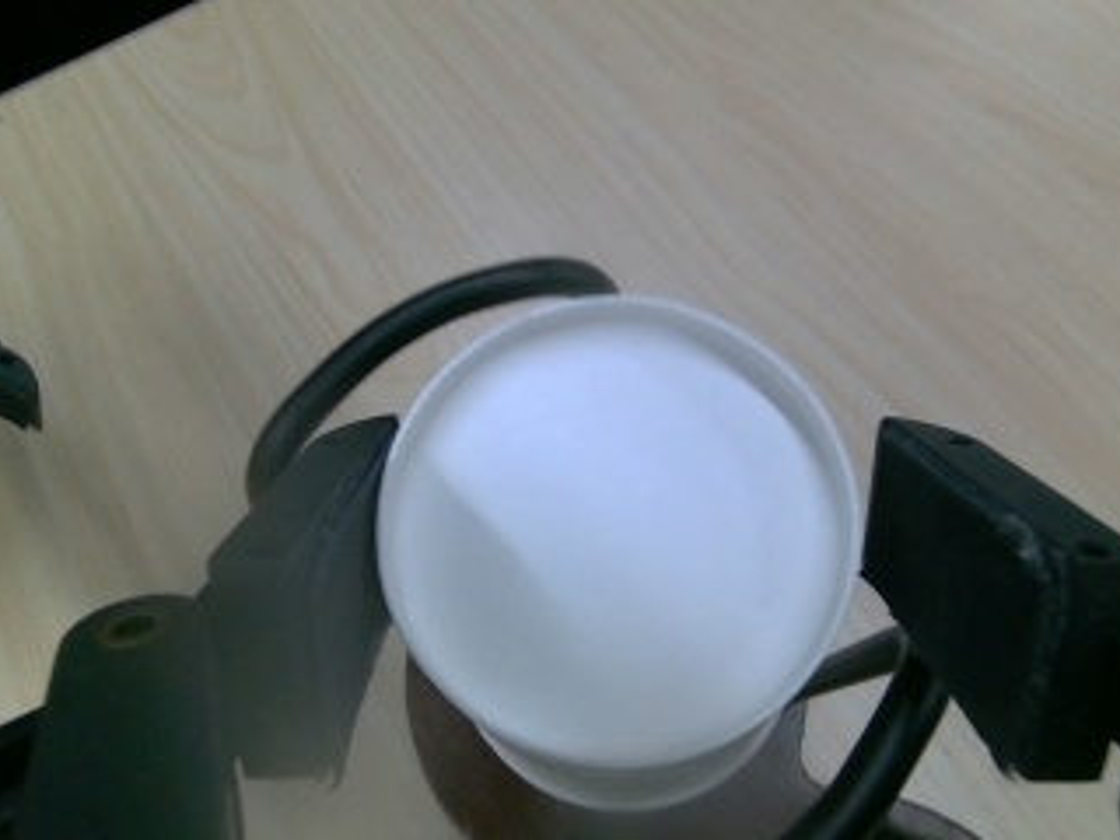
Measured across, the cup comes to 59 mm.
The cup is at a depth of 93 mm.
